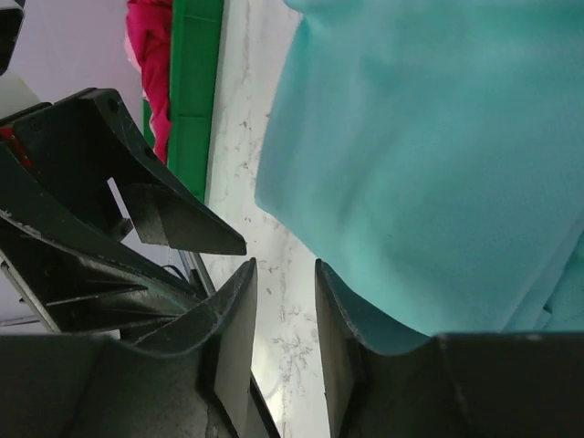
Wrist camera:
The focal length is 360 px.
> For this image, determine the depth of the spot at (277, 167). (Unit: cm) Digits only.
25.0
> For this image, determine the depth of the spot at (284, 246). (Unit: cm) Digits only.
35.0
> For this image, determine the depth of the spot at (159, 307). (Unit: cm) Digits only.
18.1
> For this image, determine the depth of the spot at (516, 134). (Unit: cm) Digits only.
12.3
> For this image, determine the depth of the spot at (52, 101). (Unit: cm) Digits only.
61.5
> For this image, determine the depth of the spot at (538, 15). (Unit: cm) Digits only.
11.2
